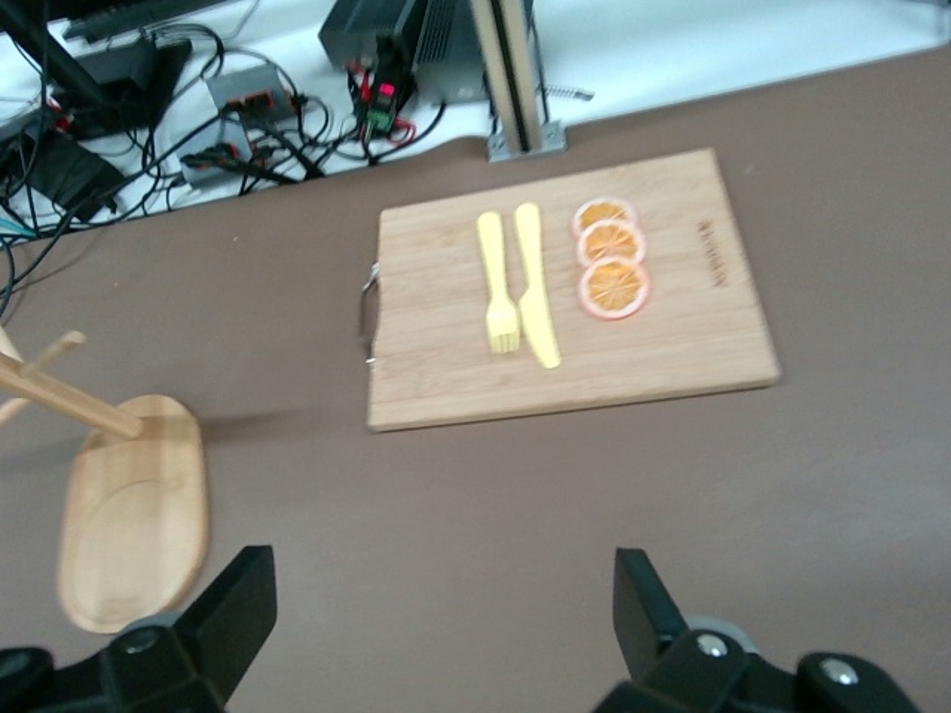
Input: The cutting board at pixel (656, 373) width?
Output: roughly 327 mm
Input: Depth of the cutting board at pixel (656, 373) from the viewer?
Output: roughly 453 mm
